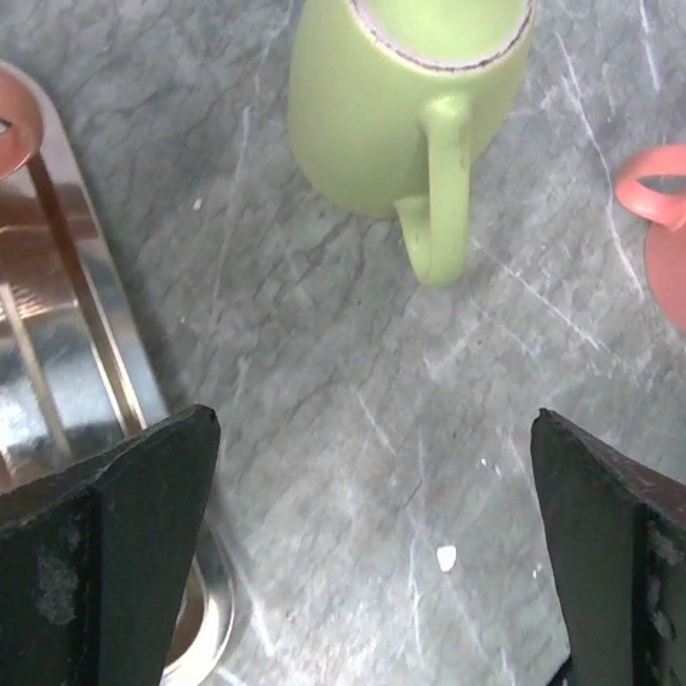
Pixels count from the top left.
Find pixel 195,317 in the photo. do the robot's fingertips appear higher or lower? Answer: lower
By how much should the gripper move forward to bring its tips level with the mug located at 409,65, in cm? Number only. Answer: 8.7
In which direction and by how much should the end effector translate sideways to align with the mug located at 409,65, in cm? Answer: 0.9 right
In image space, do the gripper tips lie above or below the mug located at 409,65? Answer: below
